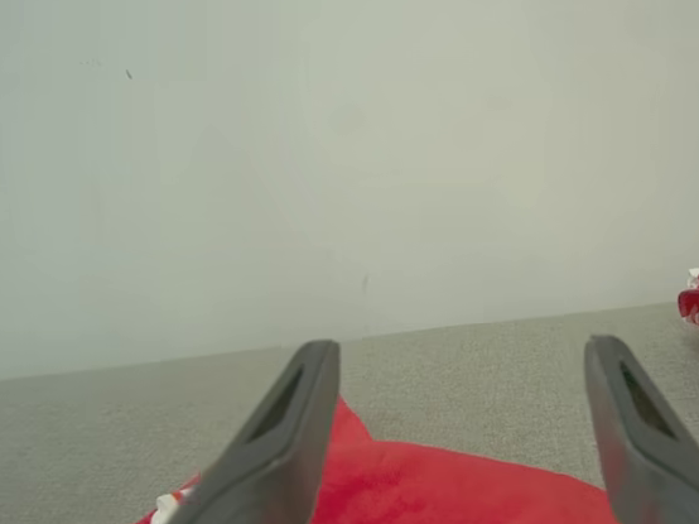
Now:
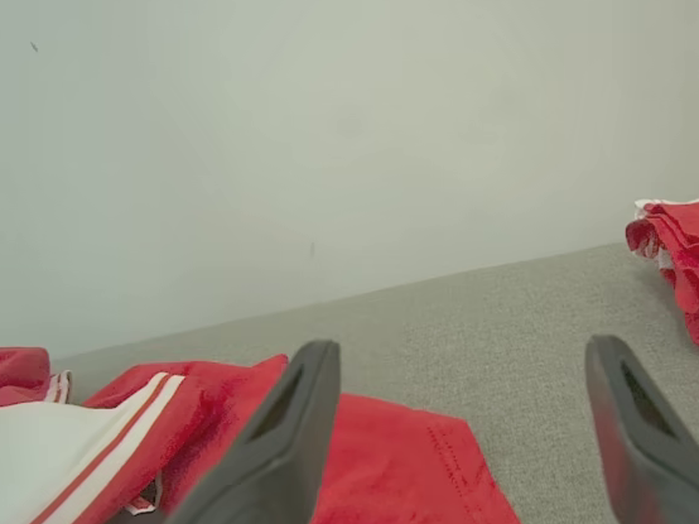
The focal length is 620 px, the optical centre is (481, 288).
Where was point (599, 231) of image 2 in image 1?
[652, 292]
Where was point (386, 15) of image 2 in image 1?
[459, 69]
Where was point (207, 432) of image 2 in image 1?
hidden
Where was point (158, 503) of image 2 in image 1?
hidden
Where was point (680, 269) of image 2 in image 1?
out of view
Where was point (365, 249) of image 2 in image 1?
[416, 286]
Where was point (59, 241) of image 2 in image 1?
[130, 254]
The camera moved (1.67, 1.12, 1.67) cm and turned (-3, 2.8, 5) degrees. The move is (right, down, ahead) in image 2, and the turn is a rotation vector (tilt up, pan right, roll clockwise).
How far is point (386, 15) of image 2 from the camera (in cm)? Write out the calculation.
Match in image 1: (459, 69)
Lens distortion: small
With the camera's turn undone = (459, 69) rotated by (3, -2.8, -5) degrees = (407, 35)
Parallax in x = 407 - 386 = 21 px
Pixels from centre = 407 - 481 = -74 px
Depth = (focal length * move right - pixels from centre * move ahead) / parallax = (620 * 1.67 - (-74) * 1.67) / 21 = (1035.4 - (-123.58)) / 21 = 1158.98 / 21 = 55.2 cm
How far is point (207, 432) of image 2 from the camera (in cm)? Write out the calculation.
Match in image 1: hidden, so can't triangulate
Depth by eye ~ 30.3 cm
